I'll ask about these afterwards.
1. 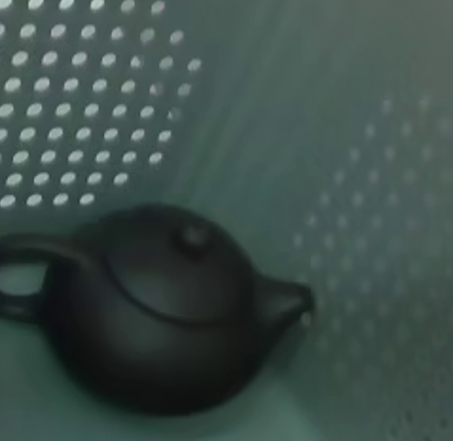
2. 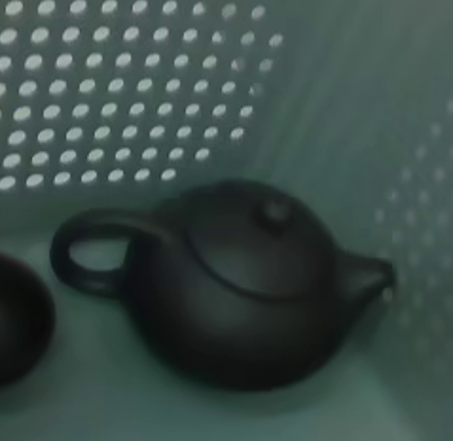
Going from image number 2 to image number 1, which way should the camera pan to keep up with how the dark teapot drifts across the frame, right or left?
left
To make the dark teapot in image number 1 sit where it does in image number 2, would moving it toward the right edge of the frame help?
yes
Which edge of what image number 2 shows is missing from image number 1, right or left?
left
